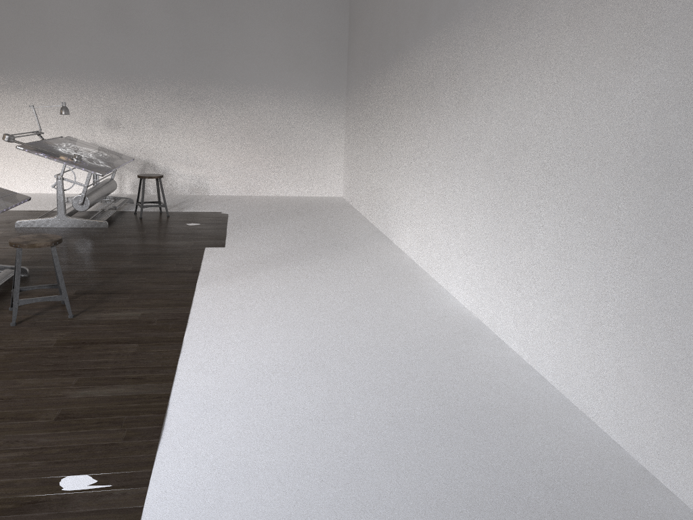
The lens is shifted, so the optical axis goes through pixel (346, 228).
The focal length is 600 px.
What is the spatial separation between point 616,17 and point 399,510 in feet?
7.56

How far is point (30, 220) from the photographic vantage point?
21.9 ft

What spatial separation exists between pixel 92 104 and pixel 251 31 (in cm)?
263

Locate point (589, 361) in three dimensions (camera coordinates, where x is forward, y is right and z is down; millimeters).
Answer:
(2932, 1187, 651)

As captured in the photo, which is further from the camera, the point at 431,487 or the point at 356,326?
the point at 356,326

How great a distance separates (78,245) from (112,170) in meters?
1.41

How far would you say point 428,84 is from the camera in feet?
17.8

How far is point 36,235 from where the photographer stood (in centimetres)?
404

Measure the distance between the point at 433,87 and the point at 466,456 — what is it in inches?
139

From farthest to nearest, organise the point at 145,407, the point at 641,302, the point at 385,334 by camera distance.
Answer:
the point at 385,334 → the point at 145,407 → the point at 641,302

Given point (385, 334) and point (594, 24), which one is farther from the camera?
point (385, 334)

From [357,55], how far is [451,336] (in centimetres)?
576

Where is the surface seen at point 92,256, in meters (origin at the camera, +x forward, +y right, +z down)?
(5.57, -2.36, 0.26)

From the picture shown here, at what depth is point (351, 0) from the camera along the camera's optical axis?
917 cm

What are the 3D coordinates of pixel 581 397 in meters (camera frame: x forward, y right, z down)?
(2.99, 1.17, 0.84)

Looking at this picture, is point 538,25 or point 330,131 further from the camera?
point 330,131

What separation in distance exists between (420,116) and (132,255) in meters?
3.01

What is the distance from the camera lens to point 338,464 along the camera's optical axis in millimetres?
2468

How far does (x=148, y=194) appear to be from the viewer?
9378mm

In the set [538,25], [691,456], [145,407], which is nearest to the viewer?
[691,456]

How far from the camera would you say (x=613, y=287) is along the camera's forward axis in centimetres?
274

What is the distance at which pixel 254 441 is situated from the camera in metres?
2.61

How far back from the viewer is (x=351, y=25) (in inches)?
361
